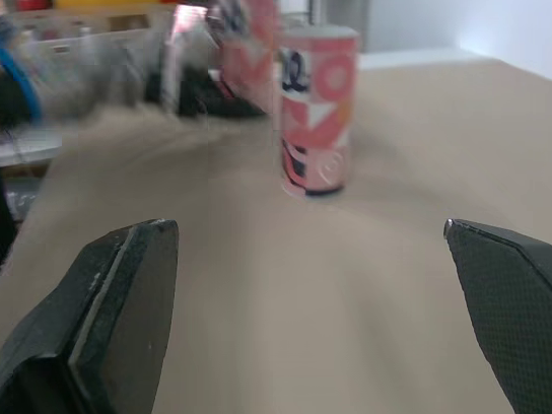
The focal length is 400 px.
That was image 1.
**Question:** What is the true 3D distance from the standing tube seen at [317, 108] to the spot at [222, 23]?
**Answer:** 10.3 centimeters

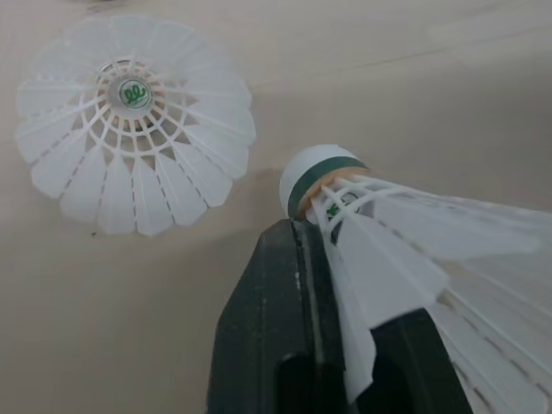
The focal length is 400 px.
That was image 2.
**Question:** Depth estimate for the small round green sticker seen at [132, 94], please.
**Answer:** 13.4 centimeters

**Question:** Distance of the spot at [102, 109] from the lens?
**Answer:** 12.7 centimeters

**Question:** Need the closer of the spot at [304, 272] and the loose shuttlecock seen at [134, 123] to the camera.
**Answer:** the spot at [304, 272]

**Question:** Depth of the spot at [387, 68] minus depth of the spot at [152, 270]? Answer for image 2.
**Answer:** 6.5 centimeters

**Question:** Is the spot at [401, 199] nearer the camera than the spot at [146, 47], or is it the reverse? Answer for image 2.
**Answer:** the spot at [401, 199]

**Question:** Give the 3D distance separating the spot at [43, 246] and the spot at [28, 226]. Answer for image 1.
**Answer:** 3.8 centimeters

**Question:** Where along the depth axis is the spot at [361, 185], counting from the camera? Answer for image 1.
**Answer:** 39.5 centimeters

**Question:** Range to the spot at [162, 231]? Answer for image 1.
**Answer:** 8.7 centimeters

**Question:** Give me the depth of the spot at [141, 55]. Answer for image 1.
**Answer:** 41.9 centimeters

